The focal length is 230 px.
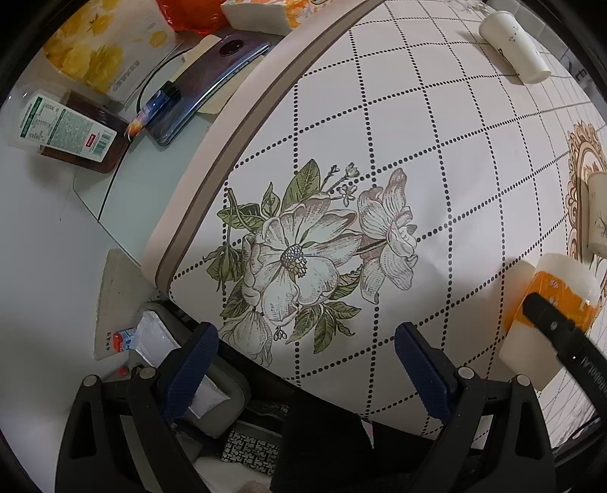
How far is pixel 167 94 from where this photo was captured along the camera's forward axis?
0.565 feet

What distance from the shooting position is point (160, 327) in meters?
0.51

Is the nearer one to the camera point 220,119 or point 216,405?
point 220,119

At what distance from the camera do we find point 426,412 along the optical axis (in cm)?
15.4

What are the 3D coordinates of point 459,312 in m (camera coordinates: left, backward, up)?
(-0.123, -0.152, -0.043)

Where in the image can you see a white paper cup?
(512, 46)

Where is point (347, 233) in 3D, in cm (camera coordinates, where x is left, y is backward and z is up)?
(-3.0, -16.5, 1.8)

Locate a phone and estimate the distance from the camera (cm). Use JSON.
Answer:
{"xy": [205, 83], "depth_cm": 17.7}

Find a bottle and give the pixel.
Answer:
(65, 129)

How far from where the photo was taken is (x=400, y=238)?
0.16 m

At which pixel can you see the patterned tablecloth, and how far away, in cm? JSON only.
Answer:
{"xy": [417, 152], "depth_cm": 15.6}

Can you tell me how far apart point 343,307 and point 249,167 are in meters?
0.13

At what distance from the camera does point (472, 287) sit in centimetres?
15.0

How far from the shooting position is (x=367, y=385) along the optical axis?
163 mm

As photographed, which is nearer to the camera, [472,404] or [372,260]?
[472,404]

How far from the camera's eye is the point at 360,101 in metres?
0.16

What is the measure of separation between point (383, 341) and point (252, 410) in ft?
2.13

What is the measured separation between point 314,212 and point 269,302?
0.08m

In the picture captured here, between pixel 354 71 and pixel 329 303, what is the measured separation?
209 mm

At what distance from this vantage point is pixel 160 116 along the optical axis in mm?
185

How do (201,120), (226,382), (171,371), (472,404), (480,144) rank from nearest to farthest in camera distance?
(472,404), (171,371), (480,144), (201,120), (226,382)
